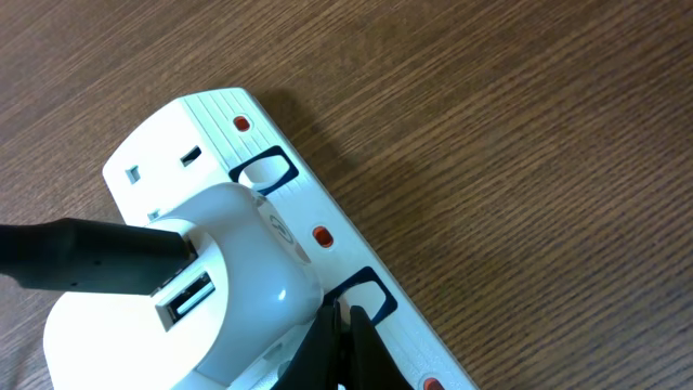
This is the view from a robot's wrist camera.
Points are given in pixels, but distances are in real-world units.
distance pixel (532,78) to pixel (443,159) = 4.5 cm
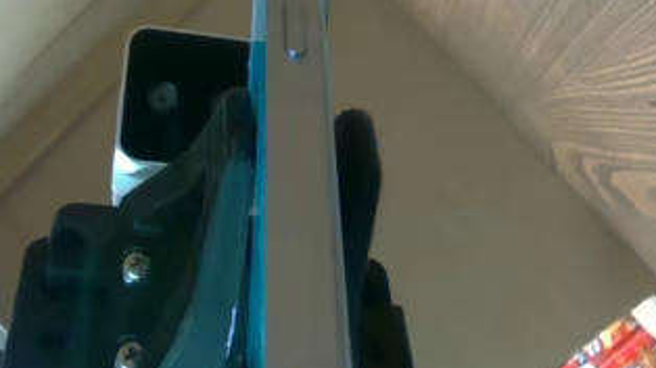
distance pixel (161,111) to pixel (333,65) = 69.2 cm
